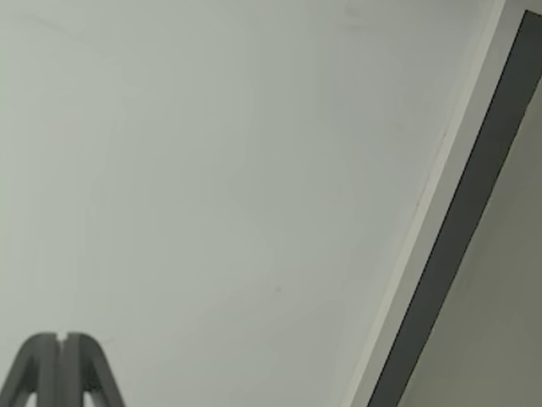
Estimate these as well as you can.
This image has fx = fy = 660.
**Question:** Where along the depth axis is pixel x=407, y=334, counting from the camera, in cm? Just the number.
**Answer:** 81.5

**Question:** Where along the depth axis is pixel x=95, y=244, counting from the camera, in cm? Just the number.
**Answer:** 65.4

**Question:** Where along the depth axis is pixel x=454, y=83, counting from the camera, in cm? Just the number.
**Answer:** 72.0

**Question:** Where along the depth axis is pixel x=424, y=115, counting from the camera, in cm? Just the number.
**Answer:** 72.2

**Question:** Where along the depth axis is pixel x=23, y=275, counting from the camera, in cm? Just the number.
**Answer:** 64.1

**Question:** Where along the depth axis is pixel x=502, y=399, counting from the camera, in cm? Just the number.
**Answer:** 72.6

